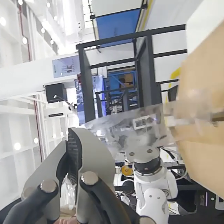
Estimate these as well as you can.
Estimate the camera's range to pixel column 209, row 148.
(A) 587 mm
(B) 1154 mm
(C) 152 mm
(D) 298 mm
Answer:
D
Give me the range from the camera to pixel column 211, row 69.
(A) 199 mm
(B) 286 mm
Answer:
B
Say which is nearer to the lens: pixel column 170, row 180 or pixel column 191, row 223.
(A) pixel column 191, row 223
(B) pixel column 170, row 180
Answer:
B
What's the 3D distance pixel column 209, row 148 to pixel column 175, row 183?
(A) 331 mm
(B) 632 mm
(C) 174 mm
(D) 91 mm
Answer:
C
For pixel column 165, row 214 and pixel column 192, row 71, which is farther from the camera?
(A) pixel column 192, row 71
(B) pixel column 165, row 214
Answer:
B
what is distance of pixel column 175, row 183 to the camera
(A) 3481 mm
(B) 1731 mm
(C) 861 mm
(D) 428 mm
Answer:
D
Let me check the distance from pixel column 170, row 180 to pixel column 191, row 223.
(A) 1222 mm
(B) 609 mm
Answer:
B
